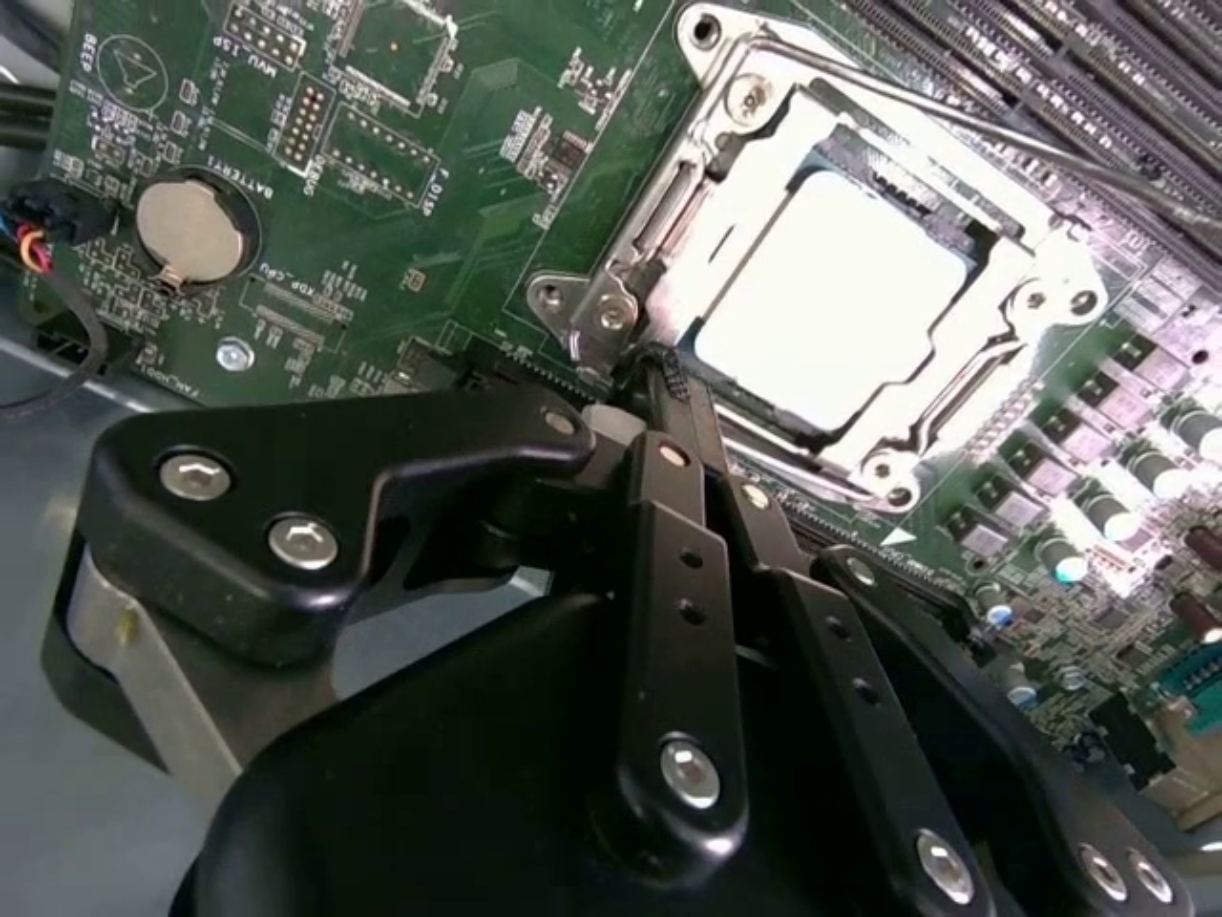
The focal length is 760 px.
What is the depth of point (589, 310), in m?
0.15
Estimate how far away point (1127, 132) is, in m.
0.14
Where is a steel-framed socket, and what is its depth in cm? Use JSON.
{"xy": [631, 230], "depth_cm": 14.5}
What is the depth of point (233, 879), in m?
0.05
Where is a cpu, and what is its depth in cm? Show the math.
Position in the image: (841, 287)
Edge pixels: (771, 402), (900, 214)
Span in pixels = √((900 - 771)² + (402 - 214)²) = 228 px
Real span ≈ 4.4 cm
Depth = focal length · real span / span in pixels = 760 · 4.4 / 228 = 14.7 cm
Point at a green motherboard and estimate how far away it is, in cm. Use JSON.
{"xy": [459, 115], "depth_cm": 14.0}
